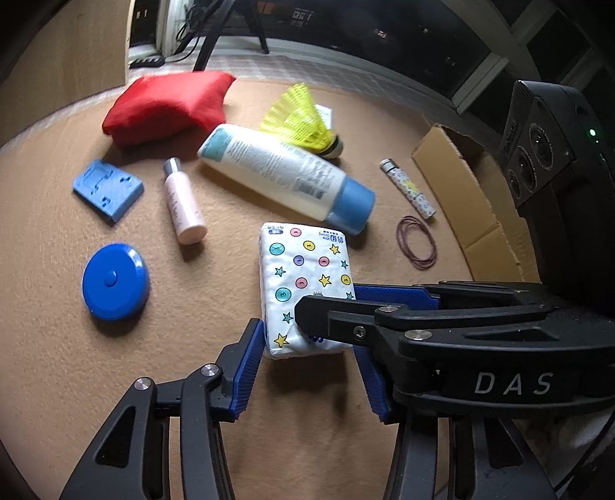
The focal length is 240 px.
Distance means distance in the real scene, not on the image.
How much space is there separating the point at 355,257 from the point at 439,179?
171 millimetres

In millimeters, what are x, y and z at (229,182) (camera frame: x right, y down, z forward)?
(-62, -62, 171)

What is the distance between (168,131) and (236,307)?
155mm

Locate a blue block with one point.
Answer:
(108, 190)

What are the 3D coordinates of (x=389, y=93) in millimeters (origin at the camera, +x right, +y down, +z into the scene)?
(178, -369, 398)

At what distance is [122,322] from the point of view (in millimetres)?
108

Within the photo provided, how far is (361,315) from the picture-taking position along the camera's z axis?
0.087 meters

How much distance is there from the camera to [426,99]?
50.5 centimetres

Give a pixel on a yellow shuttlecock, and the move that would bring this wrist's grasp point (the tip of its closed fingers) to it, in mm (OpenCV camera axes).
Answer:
[304,119], offset (-3, -150, 36)

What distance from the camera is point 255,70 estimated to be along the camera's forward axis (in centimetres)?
27.2

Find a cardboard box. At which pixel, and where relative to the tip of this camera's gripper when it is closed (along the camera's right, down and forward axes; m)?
[473, 207], offset (0.182, -0.093, 0.078)

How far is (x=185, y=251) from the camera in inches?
5.50

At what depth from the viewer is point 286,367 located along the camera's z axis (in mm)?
133

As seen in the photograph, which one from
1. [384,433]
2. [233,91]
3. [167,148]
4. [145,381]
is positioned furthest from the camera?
[233,91]

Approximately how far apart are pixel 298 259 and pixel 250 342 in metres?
0.052

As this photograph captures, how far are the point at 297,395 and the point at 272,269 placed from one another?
79 millimetres

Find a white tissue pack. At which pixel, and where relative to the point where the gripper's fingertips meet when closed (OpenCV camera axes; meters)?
(304, 280), offset (-0.002, -0.024, -0.006)

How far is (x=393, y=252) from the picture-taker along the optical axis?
0.647ft

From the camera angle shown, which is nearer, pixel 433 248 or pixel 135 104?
pixel 135 104

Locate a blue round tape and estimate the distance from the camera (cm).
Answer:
(113, 282), 10.4 cm

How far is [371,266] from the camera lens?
183 mm

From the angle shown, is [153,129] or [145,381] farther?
[153,129]

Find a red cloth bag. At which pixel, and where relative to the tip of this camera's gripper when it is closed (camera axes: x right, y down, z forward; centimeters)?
(165, 104), offset (-11.3, -15.9, -0.1)
